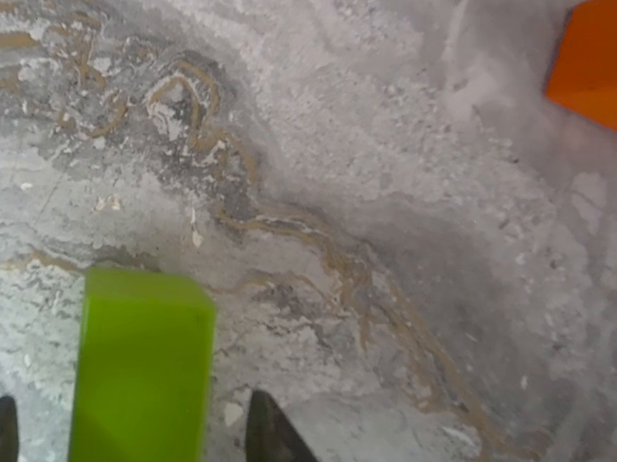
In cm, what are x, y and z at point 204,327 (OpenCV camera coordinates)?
(-2.3, 2.0, 10.9)

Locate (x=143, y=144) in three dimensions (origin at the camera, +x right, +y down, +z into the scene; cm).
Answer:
(-4.5, -2.2, 12.8)

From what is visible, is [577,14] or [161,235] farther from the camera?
[577,14]

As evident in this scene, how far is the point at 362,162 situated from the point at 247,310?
0.053 metres

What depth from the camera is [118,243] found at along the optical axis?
12.8 cm

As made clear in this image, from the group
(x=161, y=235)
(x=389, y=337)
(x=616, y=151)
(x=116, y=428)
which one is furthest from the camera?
(x=616, y=151)

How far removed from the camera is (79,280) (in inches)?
4.90

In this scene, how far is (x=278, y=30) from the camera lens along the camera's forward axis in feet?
0.460

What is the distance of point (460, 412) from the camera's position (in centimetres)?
17.3

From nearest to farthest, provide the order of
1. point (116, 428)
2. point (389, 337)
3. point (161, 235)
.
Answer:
point (116, 428), point (161, 235), point (389, 337)

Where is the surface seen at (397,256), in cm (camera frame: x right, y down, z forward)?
(2.3, 0.6, 16.1)

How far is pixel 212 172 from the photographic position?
0.448 ft

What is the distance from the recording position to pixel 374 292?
159 mm

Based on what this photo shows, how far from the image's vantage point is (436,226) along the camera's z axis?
16.5 centimetres

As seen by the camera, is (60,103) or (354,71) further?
(354,71)

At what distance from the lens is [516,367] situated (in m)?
0.179

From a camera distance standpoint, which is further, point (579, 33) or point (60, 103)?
point (579, 33)

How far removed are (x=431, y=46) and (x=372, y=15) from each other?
20mm

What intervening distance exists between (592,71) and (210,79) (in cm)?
10.5

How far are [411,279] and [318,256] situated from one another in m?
0.029

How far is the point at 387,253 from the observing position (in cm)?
16.0

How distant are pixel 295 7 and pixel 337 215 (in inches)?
2.30

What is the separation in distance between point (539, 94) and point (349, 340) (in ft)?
0.298
